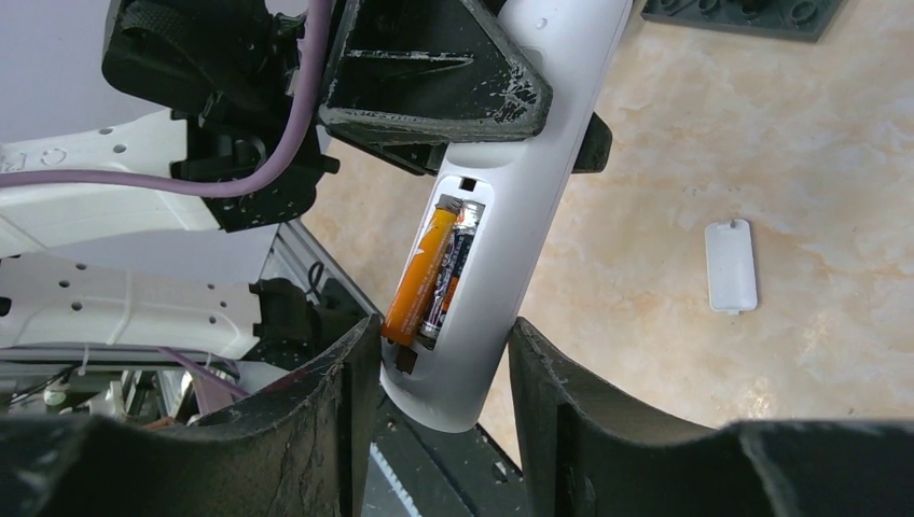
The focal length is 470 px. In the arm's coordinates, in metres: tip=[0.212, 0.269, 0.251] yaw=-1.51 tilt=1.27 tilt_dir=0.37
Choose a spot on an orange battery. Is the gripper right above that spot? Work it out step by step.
Orange battery: at (414, 291)
Going straight down, the gripper lands at: (444, 325)
Gap right in the picture ≈ 0.002 m
Gap up in the picture ≈ 0.009 m
Picture right, in the arm's axes = (cos(yaw), sin(yaw)) = (cos(-1.51), sin(-1.51)) = (0.061, -0.998)
Picture up, in the arm's axes = (-sin(yaw), cos(yaw)) = (0.998, 0.061)
Move = gap right × picture right + gap up × picture up = 0.002 × (0.061, -0.998) + 0.009 × (0.998, 0.061) = (0.009, -0.001) m
Goal = tip + move = (0.212, 0.269) + (0.009, -0.001) = (0.221, 0.268) m
Distance to move = √(0.009² + (-0.001)²) = 0.009 m
Lined up (within 0.02 m)? 0.009 < 0.02, so yes
